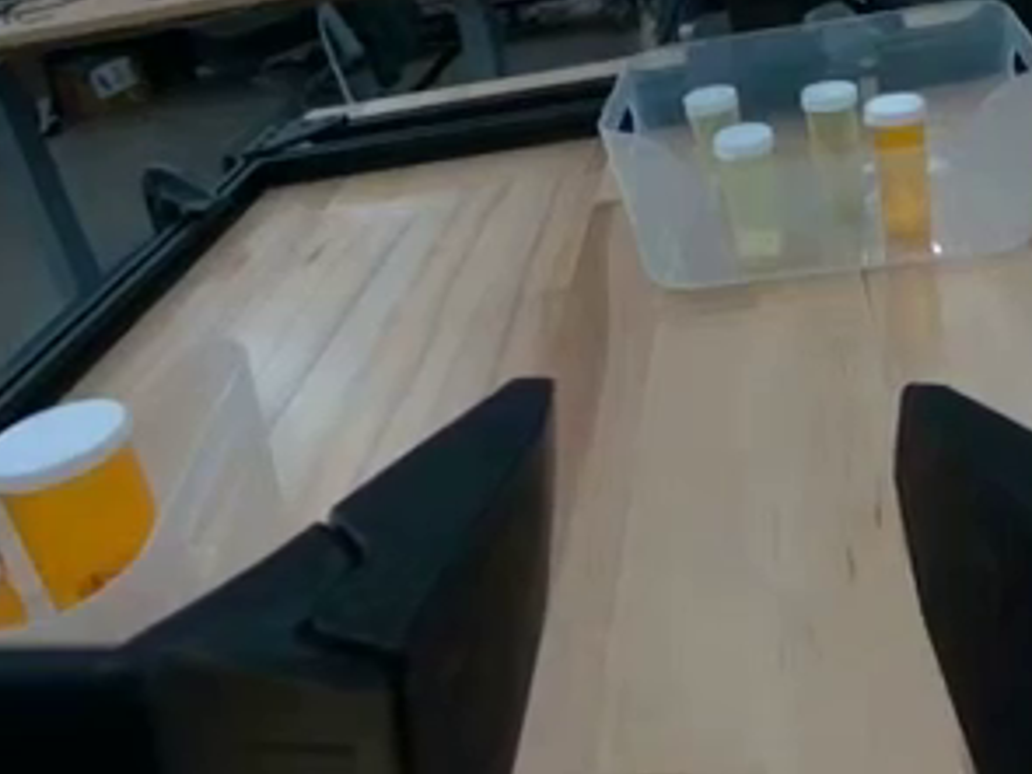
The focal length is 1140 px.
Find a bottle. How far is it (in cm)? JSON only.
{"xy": [743, 145], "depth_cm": 49.1}
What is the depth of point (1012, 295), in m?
0.472
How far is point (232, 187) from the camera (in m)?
0.761
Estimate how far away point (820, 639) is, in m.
0.320
